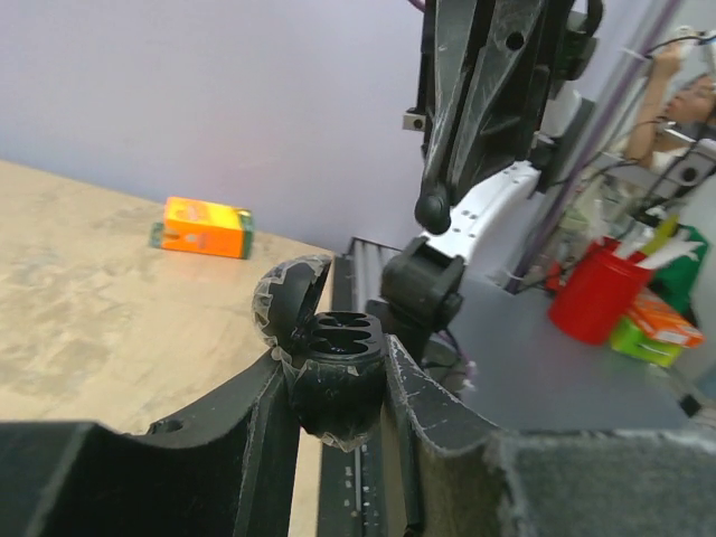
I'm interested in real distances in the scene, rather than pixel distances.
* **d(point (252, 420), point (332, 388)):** 3.1 cm.
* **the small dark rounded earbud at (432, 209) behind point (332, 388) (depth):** 8.0 cm.
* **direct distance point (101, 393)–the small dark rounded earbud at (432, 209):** 35.0 cm.
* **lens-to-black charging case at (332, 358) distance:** 10.8 cm.
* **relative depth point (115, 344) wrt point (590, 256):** -27.6 cm.
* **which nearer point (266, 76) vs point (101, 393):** Point (101, 393).
